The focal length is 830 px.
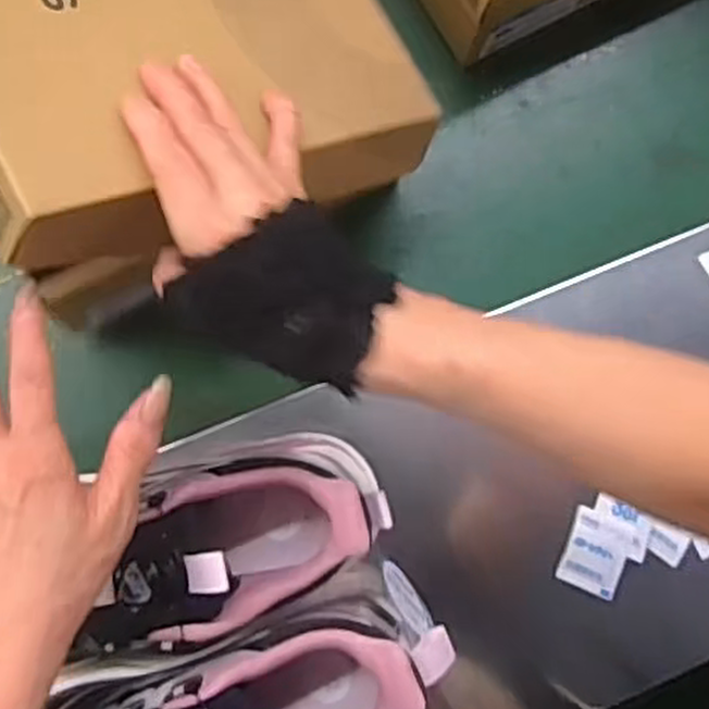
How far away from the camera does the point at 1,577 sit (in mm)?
339

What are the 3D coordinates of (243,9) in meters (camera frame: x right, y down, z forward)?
(-0.058, -0.180, 0.408)

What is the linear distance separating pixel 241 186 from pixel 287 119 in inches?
2.57

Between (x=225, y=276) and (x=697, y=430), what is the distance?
0.627 ft

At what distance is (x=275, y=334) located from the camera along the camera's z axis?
34.0 centimetres

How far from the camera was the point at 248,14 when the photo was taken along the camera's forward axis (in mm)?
409

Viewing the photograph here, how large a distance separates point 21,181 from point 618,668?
0.53 m

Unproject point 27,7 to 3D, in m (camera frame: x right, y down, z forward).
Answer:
(-0.145, -0.153, 0.340)

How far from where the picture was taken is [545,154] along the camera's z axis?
0.58m

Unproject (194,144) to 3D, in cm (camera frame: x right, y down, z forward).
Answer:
(-6.8, -8.8, 33.4)

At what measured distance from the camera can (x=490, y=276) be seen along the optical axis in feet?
1.92

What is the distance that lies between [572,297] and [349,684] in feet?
0.88

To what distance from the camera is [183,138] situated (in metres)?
0.33

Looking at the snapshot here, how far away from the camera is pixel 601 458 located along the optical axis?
343 millimetres

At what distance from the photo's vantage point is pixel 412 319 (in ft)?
1.13

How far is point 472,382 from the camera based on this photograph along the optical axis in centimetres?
34.4

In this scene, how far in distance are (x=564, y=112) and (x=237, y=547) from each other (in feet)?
1.22
